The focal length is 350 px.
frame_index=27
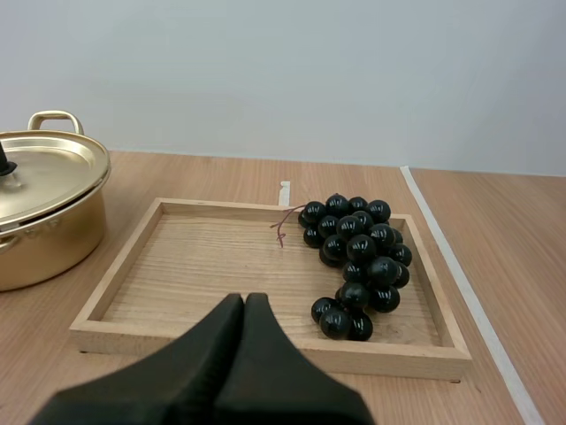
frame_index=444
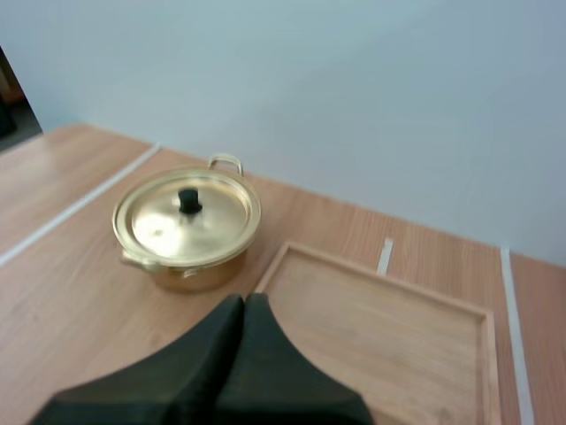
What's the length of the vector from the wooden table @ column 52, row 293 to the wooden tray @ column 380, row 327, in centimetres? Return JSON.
{"result_cm": 38.0}

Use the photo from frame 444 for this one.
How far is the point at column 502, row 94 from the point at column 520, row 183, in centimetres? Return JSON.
{"result_cm": 12.3}

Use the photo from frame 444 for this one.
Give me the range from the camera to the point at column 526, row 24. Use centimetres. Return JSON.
{"result_cm": 34.3}

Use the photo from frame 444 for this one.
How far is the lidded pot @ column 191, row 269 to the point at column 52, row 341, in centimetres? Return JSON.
{"result_cm": 16.4}

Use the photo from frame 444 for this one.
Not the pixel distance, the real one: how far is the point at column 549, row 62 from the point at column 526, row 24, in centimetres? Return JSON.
{"result_cm": 4.8}

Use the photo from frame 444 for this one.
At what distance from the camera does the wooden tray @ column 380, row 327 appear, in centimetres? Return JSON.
{"result_cm": 38.6}

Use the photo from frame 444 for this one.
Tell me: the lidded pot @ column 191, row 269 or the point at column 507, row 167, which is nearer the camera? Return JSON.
{"result": "lidded pot @ column 191, row 269"}

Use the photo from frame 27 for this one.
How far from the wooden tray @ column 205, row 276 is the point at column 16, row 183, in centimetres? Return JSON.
{"result_cm": 16.3}

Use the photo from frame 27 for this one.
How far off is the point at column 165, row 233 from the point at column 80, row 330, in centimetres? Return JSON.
{"result_cm": 12.3}

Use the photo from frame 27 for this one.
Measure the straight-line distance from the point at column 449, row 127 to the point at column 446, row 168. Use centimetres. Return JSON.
{"result_cm": 6.2}

